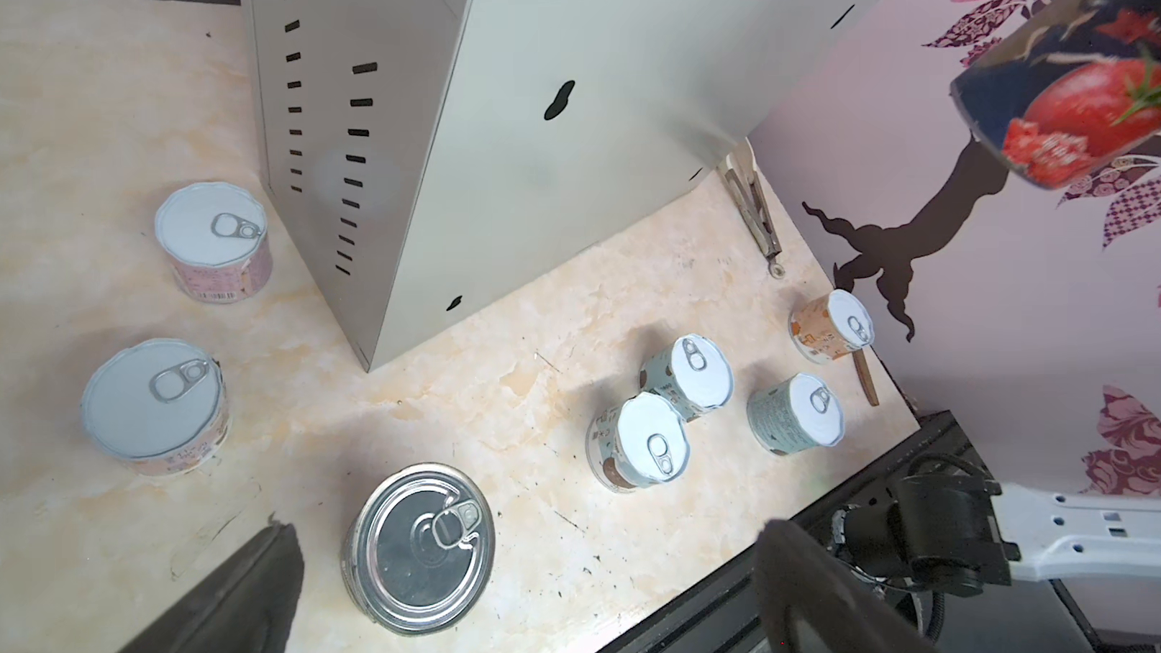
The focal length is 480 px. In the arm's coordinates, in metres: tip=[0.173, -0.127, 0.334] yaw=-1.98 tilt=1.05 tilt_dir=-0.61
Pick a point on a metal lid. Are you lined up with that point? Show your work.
Metal lid: pixel (421, 546)
Going straight down, the gripper lands at: (388, 585)
Gap right in the picture ≈ 0.017 m
Gap up in the picture ≈ 0.019 m
Picture right, in the arm's axes = (cos(yaw), sin(yaw)) = (cos(-1.98), sin(-1.98)) = (-0.398, -0.917)
Picture up, in the arm's axes = (-sin(yaw), cos(yaw)) = (0.917, -0.398)
Move = gap right * picture right + gap up * picture up = 0.017 * (-0.398, -0.917) + 0.019 * (0.917, -0.398) = (0.011, -0.023) m
Goal = tip + move = (0.173, -0.127) + (0.011, -0.023) = (0.184, -0.150) m
Length of the move = sqrt(0.011^2 + (-0.023)^2) = 0.025 m
Lined up (within 0.02 m)? 0.025 >= 0.02, so no
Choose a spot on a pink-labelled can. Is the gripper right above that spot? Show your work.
Pink-labelled can: pixel (210, 219)
Going straight down, the gripper lands at: (388, 585)
Gap right in the picture ≈ -0.162 m
Gap up in the picture ≈ 0.231 m
Picture right, in the arm's axes = (cos(yaw), sin(yaw)) = (cos(-1.98), sin(-1.98)) = (-0.398, -0.917)
Picture up, in the arm's axes = (-sin(yaw), cos(yaw)) = (0.917, -0.398)
Move = gap right * picture right + gap up * picture up = -0.162 * (-0.398, -0.917) + 0.231 * (0.917, -0.398) = (0.276, 0.057) m
Goal = tip + move = (0.173, -0.127) + (0.276, 0.057) = (0.449, -0.070) m
Length of the move = sqrt(0.276^2 + 0.057^2) = 0.282 m
Lined up (within 0.02 m)? 0.282 >= 0.02, so no
